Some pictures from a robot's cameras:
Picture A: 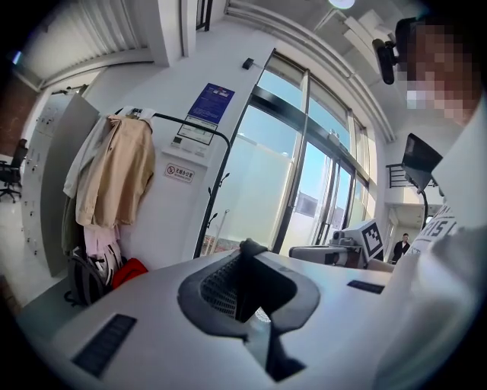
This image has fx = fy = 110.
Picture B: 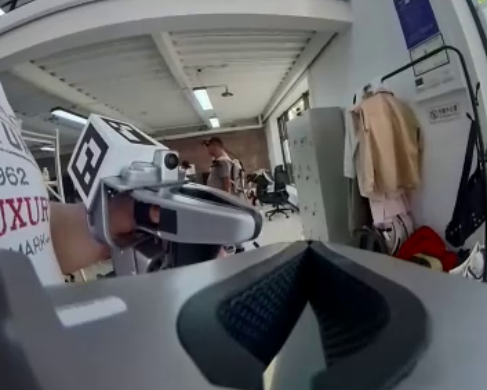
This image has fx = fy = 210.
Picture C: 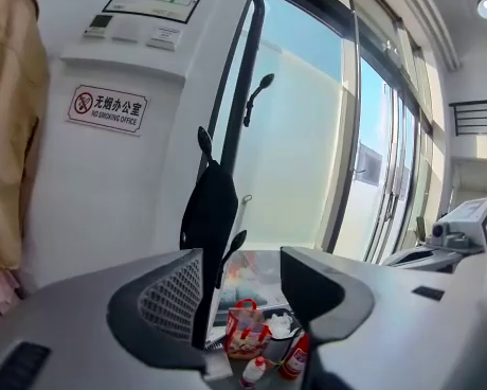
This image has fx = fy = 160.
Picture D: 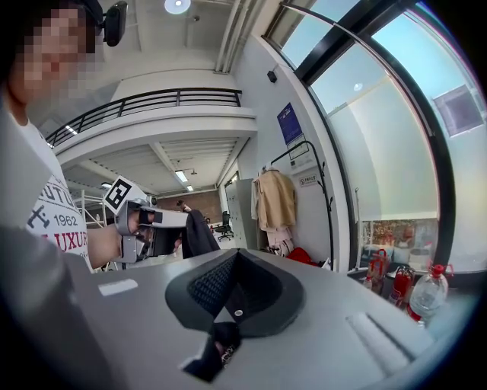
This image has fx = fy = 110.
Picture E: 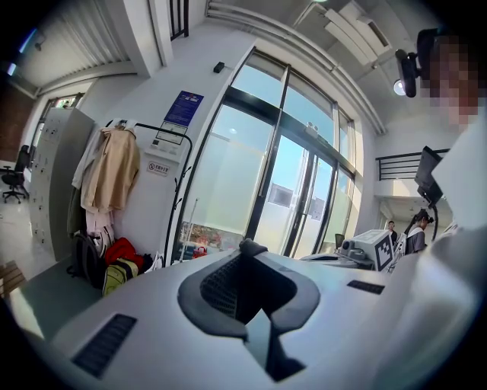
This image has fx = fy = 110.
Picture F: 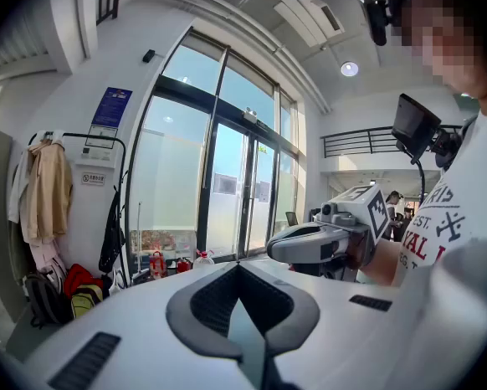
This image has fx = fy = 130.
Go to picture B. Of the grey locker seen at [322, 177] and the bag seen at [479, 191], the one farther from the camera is the grey locker.
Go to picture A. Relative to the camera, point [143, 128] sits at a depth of 573 millimetres.
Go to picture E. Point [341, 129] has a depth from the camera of 2176 millimetres.
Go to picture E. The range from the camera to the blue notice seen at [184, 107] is 1041 millimetres.
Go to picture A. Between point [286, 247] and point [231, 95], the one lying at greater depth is point [286, 247].
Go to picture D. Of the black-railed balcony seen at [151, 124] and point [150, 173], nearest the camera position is the black-railed balcony seen at [151, 124].
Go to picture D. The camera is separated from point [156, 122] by 1485 millimetres.
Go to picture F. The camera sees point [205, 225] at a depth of 1754 millimetres.
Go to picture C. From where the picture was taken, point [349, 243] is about 1235 millimetres away.
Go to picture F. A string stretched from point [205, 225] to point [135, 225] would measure 930 millimetres.
